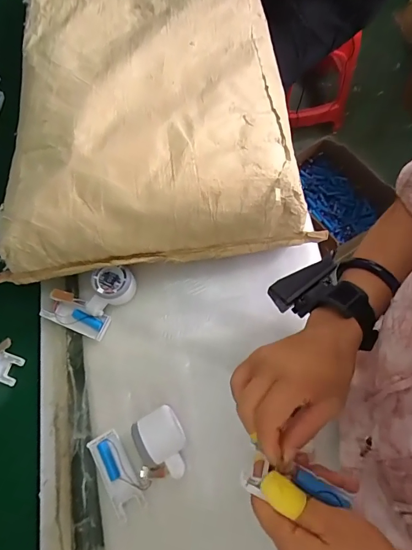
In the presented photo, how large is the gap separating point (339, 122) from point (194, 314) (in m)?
1.262

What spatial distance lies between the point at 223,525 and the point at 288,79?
1.047m

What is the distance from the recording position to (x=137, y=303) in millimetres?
598

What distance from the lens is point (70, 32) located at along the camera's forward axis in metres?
0.614

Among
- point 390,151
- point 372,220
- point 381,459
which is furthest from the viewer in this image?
point 390,151

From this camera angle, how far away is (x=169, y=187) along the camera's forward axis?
0.513 m

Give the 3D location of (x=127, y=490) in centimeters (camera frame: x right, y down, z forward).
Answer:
(-10.2, 27.7, 52.4)

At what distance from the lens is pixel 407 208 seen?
385 mm

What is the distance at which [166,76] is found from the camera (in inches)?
23.28

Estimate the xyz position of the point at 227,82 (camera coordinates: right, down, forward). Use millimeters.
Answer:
(35, -307, 591)

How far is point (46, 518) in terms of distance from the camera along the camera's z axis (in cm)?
52.6

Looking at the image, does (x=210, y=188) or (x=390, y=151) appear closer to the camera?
(x=210, y=188)

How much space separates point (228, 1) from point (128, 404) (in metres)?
0.706

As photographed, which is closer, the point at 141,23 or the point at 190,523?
the point at 190,523

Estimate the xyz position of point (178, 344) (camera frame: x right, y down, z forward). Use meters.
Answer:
(-0.042, 0.104, 0.595)

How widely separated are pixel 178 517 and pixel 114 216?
0.397m

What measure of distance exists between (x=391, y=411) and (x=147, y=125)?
463 millimetres

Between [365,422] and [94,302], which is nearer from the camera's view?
[365,422]

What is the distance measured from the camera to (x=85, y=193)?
1.675ft

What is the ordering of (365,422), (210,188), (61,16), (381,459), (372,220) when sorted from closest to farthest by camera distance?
(381,459) → (365,422) → (210,188) → (61,16) → (372,220)

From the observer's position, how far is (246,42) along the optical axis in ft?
2.130

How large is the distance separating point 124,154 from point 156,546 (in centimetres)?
51.0

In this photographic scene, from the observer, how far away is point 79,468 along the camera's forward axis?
543mm
